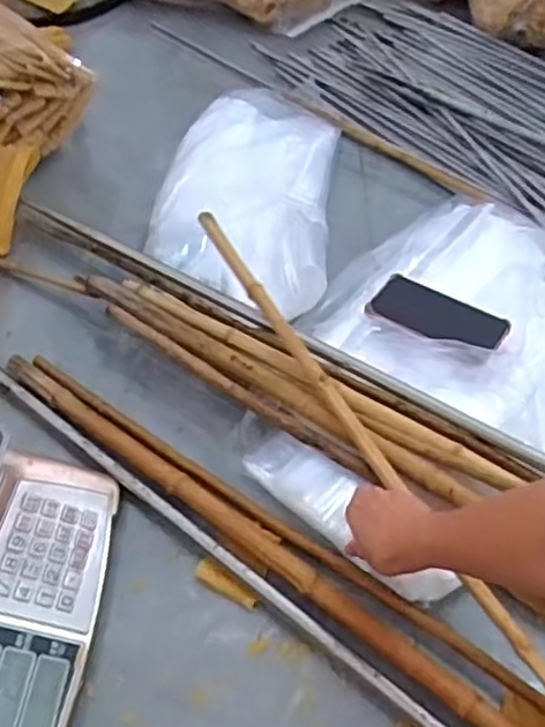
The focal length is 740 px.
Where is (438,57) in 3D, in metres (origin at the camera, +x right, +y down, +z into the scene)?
(0.318, -0.588, 1.387)

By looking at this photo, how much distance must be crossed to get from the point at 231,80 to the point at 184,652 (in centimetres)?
108.1

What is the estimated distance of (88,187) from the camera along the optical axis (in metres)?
1.210

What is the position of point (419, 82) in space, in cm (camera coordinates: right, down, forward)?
(26.5, -50.6, 130.2)

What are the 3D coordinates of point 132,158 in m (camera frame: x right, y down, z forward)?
(-0.249, -0.364, 1.308)

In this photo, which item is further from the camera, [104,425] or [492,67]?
[492,67]

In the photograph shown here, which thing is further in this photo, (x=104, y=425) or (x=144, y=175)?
(x=144, y=175)

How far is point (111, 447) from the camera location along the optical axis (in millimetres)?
806

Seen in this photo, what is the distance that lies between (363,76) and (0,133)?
2.121ft

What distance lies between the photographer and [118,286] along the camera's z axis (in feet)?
2.988

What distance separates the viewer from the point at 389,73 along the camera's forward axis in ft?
4.396

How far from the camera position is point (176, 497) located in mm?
761

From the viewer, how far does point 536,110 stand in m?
1.232

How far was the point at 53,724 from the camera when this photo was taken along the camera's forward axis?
0.622m

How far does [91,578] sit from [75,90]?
30.99 inches

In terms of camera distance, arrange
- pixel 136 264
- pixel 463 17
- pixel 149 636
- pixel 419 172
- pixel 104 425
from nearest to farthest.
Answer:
1. pixel 149 636
2. pixel 104 425
3. pixel 136 264
4. pixel 419 172
5. pixel 463 17

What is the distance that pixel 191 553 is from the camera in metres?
0.721

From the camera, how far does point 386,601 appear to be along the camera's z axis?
2.260 ft

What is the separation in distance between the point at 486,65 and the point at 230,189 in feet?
2.071

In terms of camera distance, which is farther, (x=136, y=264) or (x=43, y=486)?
(x=136, y=264)

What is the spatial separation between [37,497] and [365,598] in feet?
1.070

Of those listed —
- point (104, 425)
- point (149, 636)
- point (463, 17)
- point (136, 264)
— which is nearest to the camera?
point (149, 636)

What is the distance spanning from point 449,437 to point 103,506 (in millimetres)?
357
